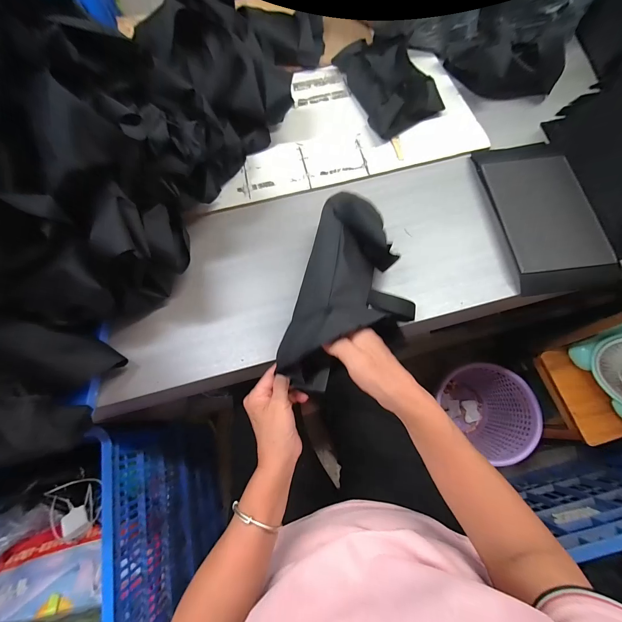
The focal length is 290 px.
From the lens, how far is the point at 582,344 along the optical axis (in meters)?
0.689

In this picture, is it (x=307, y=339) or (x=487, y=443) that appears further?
(x=487, y=443)

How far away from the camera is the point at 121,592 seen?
1.663 ft

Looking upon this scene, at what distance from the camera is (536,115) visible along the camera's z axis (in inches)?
23.52

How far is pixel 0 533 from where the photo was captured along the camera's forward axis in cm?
64.4

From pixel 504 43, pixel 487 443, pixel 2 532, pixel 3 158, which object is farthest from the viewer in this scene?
pixel 487 443

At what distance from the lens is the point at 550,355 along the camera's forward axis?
0.745 m

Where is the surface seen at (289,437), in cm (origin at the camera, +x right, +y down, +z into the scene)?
(-2.7, 15.3, 35.4)

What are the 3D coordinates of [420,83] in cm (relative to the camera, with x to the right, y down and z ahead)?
(20.5, -42.7, 55.0)

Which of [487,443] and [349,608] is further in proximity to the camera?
[487,443]

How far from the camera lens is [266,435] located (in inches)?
13.82

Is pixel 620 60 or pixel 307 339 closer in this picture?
pixel 307 339

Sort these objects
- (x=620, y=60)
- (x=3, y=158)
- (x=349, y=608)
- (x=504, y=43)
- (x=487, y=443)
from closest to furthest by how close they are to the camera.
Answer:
(x=349, y=608) < (x=3, y=158) < (x=620, y=60) < (x=504, y=43) < (x=487, y=443)

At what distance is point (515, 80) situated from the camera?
549 mm

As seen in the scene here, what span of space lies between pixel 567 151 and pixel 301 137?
0.492 metres

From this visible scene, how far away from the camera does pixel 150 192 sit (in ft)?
1.323

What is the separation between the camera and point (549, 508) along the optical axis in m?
0.763

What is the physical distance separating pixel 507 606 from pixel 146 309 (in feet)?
1.739

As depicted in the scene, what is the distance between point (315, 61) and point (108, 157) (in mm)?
536

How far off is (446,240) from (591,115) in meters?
0.307

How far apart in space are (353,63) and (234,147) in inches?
12.44

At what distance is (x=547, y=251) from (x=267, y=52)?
2.052ft

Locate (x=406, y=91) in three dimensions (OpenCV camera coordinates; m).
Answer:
(0.178, -0.411, 0.549)
